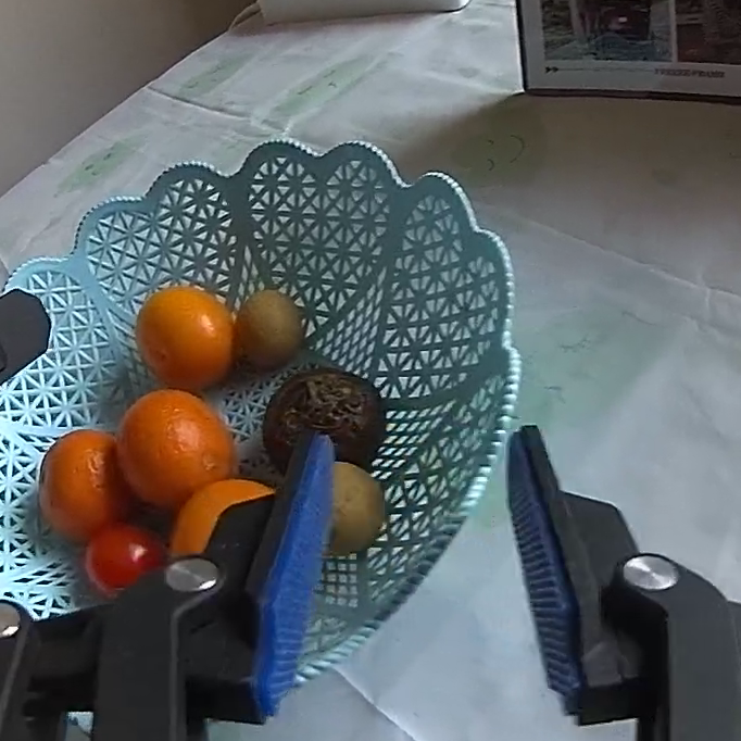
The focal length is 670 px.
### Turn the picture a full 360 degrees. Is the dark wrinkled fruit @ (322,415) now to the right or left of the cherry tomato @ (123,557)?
right

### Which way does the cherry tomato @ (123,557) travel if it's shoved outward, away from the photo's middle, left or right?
left

